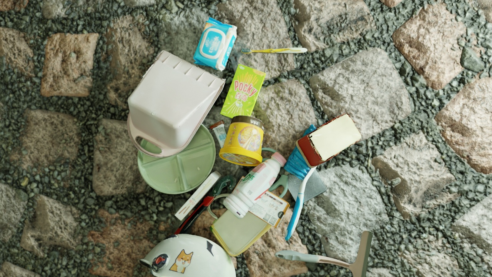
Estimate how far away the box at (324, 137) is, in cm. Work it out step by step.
Opposite edges: (302, 156), (355, 124)
Real size ≈ 16.1 cm
Size in pixels = √((355 - 302)² + (156 - 124)²) = 62 px
Focal length ≈ 350 px
Distance = focal length · real size / size in pixels = 350 · 16.1 / 62 = 90.9 cm
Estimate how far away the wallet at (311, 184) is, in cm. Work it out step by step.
Opposite edges: (287, 186), (326, 186)
Real size ≈ 11.0 cm
Size in pixels = 326 - 287 = 39 px
Distance = focal length · real size / size in pixels = 350 · 11.0 / 39 = 98.7 cm
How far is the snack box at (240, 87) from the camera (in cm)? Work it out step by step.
Opposite edges: (250, 67), (231, 118)
Real size ≈ 15.7 cm
Size in pixels = √((250 - 231)² + (118 - 67)²) = 54 px
Distance = focal length · real size / size in pixels = 350 · 15.7 / 54 = 101.8 cm
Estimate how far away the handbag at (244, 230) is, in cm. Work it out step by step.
Opposite edges: (223, 249), (259, 218)
Real size ≈ 13.6 cm
Size in pixels = √((259 - 223)² + (249 - 218)²) = 48 px
Distance = focal length · real size / size in pixels = 350 · 13.6 / 48 = 99.2 cm
